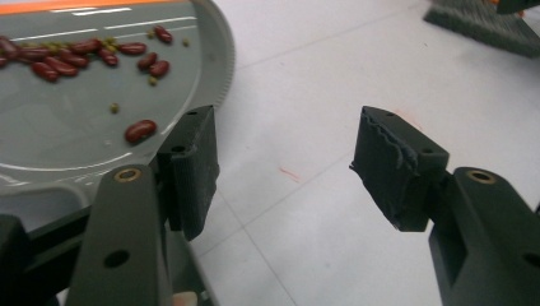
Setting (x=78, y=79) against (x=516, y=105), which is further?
(x=516, y=105)

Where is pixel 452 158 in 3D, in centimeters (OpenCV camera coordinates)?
(13.4, 0.4, 20.2)

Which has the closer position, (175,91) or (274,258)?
(274,258)

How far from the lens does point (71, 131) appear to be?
0.471 feet

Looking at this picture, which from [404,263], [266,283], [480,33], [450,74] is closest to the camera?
[266,283]

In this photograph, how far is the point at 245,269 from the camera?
0.130 metres

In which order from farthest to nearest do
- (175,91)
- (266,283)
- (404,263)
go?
(175,91) > (404,263) > (266,283)

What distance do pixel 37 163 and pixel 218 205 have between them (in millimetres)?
89

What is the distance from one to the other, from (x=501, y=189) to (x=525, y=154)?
22.5 cm

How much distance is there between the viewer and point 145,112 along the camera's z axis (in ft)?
0.524

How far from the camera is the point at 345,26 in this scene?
0.829ft

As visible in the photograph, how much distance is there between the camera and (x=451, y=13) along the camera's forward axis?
0.975 ft

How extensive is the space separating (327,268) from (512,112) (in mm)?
242

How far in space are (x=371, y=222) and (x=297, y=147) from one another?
0.062 m

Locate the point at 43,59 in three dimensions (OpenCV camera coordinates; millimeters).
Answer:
(-131, -54, 158)

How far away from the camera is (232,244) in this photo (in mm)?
135

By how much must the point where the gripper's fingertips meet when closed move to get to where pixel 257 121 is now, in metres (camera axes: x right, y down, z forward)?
(-0.012, -0.015, 0.068)

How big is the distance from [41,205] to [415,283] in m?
0.182

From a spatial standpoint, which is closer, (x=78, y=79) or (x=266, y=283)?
(x=266, y=283)

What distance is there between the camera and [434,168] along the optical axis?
0.074m

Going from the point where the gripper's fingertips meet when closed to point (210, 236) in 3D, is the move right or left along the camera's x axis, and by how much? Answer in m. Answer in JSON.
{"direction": "left", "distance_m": 0.034}

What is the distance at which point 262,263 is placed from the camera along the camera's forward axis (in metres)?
0.134

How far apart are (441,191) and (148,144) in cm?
13.6

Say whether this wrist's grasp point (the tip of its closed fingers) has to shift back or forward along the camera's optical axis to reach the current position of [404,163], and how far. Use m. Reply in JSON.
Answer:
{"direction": "back", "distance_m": 0.030}

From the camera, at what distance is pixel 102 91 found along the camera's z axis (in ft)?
0.524

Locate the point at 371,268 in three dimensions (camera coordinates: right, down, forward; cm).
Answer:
(5.4, 6.1, 14.6)

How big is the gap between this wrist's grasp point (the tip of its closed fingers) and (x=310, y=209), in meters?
0.061
